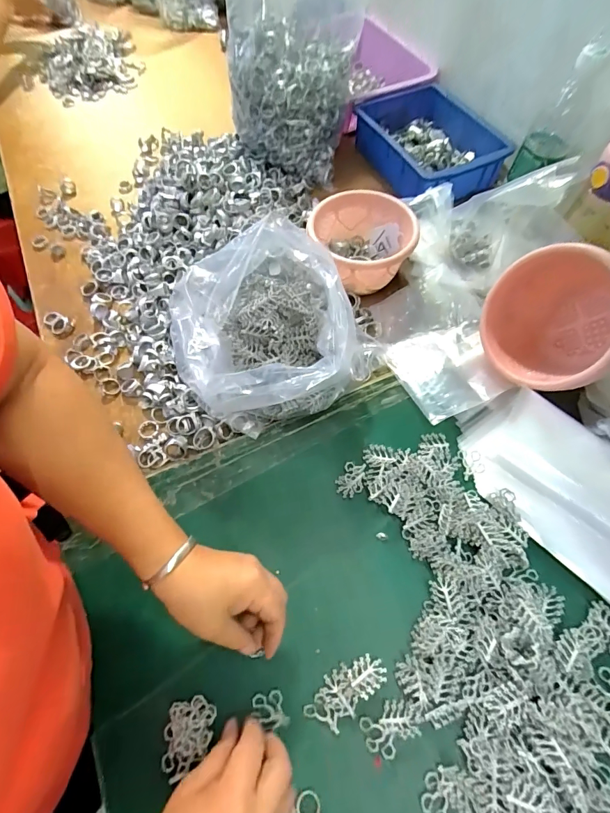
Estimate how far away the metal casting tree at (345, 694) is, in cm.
36.1
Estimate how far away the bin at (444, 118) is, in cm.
72.7
